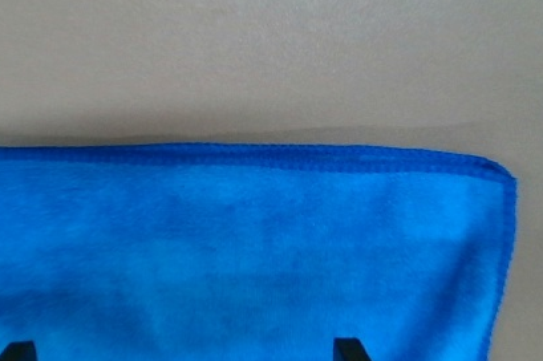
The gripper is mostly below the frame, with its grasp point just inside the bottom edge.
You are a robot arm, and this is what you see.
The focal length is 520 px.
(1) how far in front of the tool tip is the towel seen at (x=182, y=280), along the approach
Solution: Approx. 7.8 centimeters
